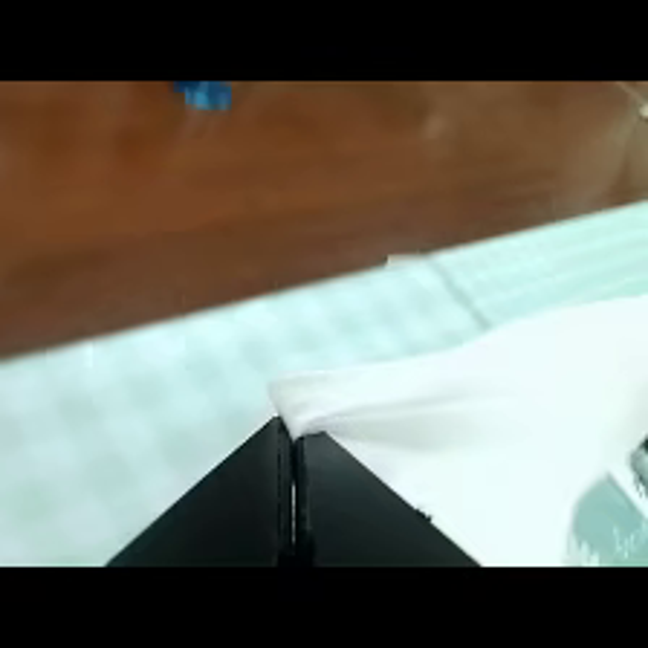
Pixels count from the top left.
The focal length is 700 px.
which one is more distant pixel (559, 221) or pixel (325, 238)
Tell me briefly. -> pixel (559, 221)
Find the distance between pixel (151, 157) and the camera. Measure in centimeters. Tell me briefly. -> That's 95.5 centimeters.
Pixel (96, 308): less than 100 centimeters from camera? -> yes
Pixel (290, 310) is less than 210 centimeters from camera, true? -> yes
